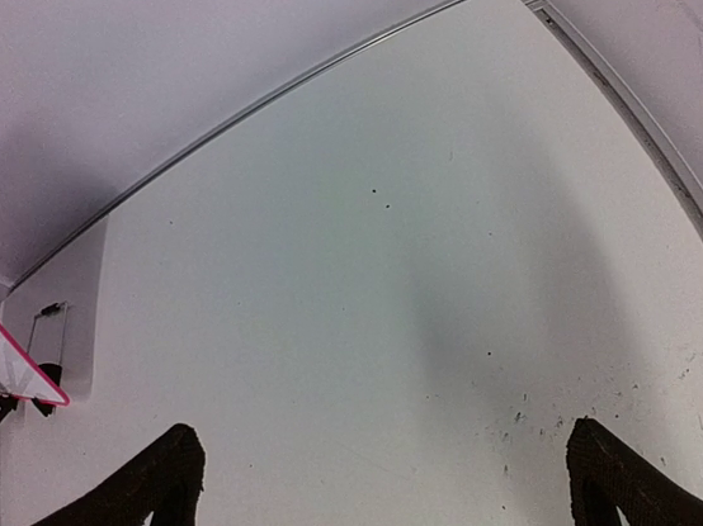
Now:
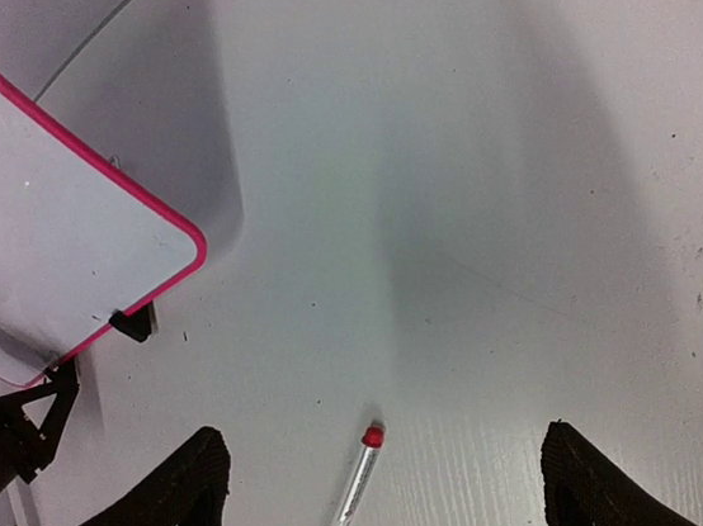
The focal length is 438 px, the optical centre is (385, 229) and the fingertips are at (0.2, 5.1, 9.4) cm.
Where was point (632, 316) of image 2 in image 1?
[455, 481]
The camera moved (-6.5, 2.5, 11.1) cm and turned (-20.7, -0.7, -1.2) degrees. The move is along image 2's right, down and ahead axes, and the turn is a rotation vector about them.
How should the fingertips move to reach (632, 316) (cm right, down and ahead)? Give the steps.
In image 1: (455, 481)
Lens distortion: too large to triangulate
Depth by eye ≈ 17.0 cm
Right of the camera ≈ 10.9 cm
Down from the camera ≈ 3.8 cm
From the fingertips = (right, down, depth) - fingertips = (10.9, 3.8, 17.0) - (0.2, 5.1, 9.4) = (10.7, -1.3, 7.6) cm
Between the fingers? no
